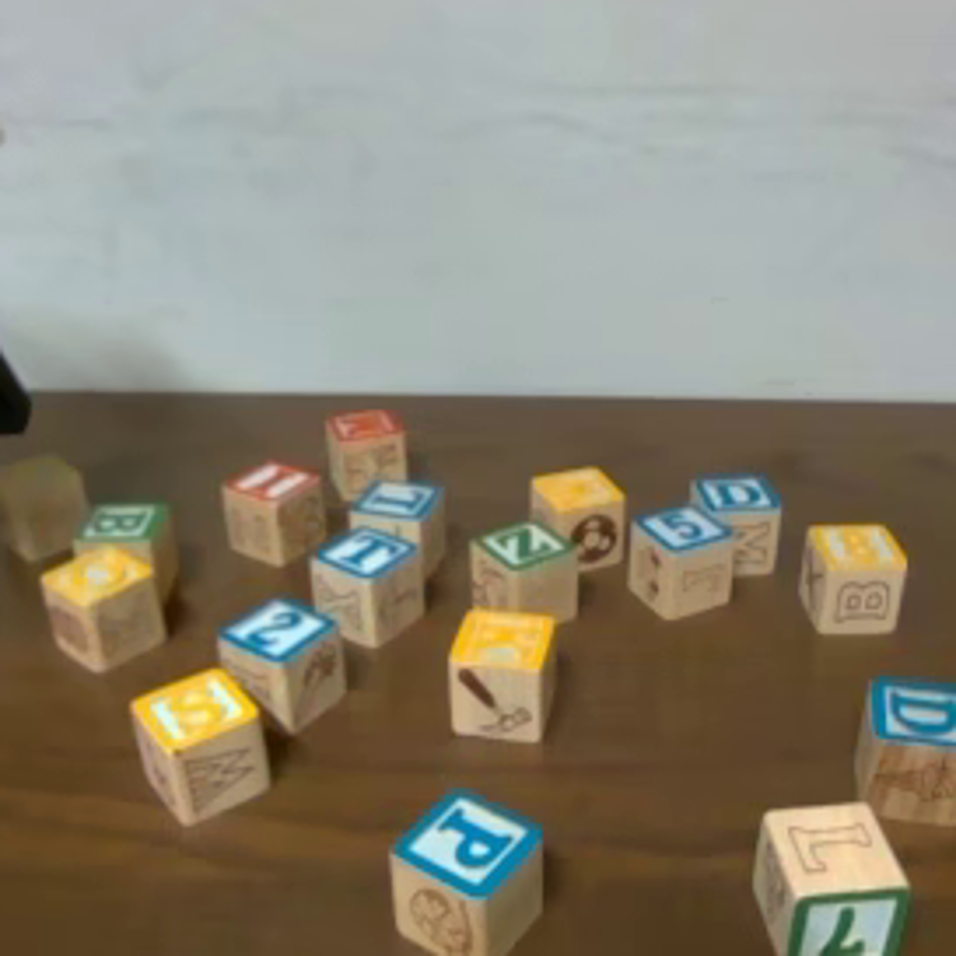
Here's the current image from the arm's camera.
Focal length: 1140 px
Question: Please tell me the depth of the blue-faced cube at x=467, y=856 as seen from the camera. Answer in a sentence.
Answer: Relative to the camera, the blue-faced cube at x=467, y=856 sits at a depth of 0.288 m.

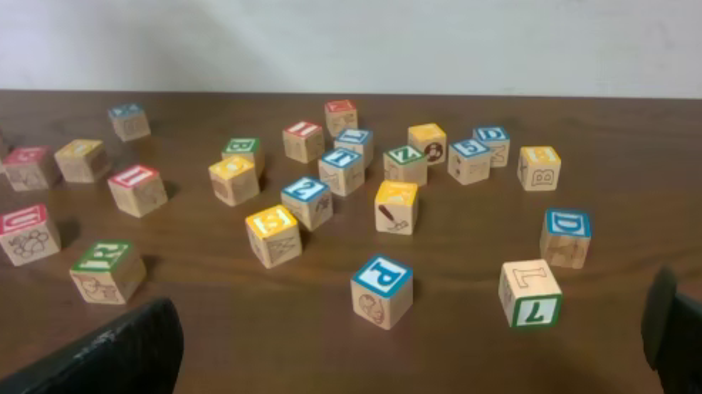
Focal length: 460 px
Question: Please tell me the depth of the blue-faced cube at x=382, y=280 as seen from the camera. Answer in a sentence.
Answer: Relative to the camera, the blue-faced cube at x=382, y=280 sits at a depth of 0.288 m.

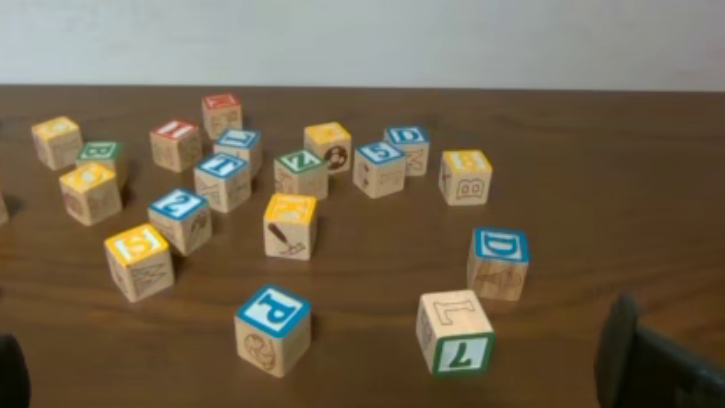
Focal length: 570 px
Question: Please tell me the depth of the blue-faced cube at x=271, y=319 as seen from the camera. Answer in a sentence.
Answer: Relative to the camera, the blue-faced cube at x=271, y=319 sits at a depth of 0.288 m.

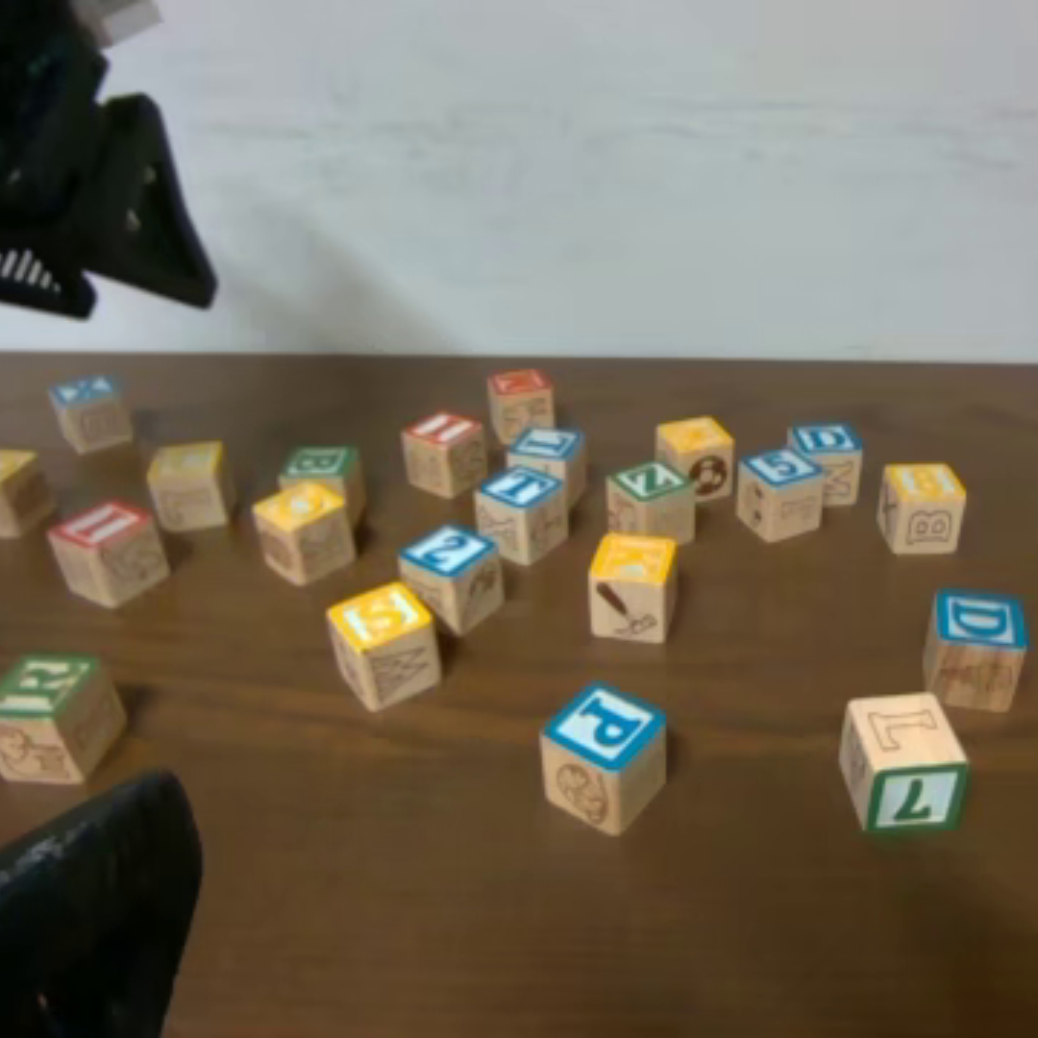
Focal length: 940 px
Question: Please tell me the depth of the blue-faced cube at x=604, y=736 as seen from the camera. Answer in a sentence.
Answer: Relative to the camera, the blue-faced cube at x=604, y=736 sits at a depth of 0.288 m.

